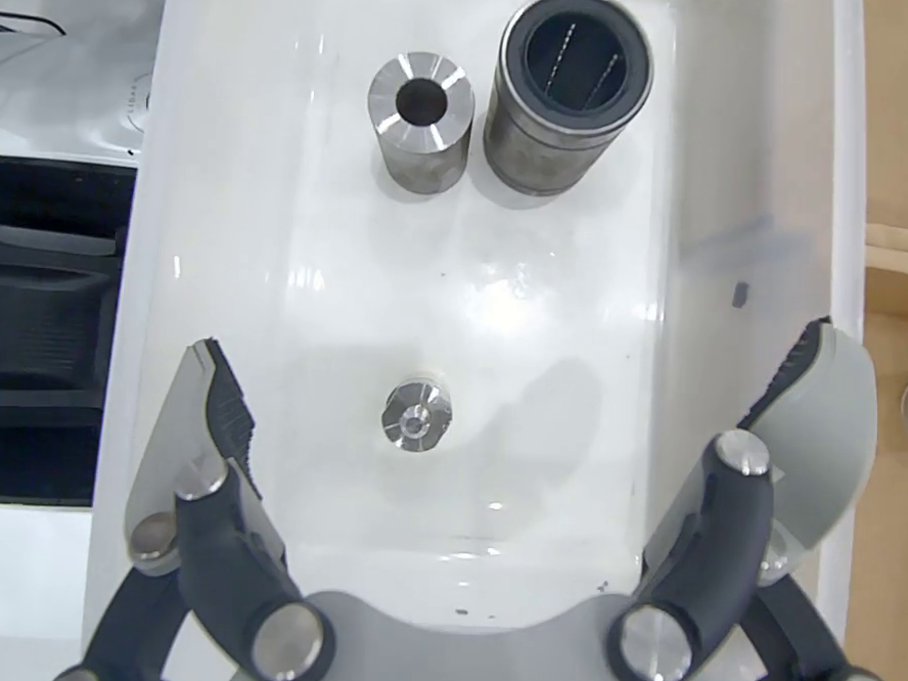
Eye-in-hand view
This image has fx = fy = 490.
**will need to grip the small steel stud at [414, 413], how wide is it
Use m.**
0.023m

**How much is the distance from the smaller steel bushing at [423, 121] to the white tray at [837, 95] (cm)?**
13.5cm

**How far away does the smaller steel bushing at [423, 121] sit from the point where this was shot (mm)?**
181mm

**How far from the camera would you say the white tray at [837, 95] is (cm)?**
13.7cm

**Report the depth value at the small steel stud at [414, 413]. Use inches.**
6.5in

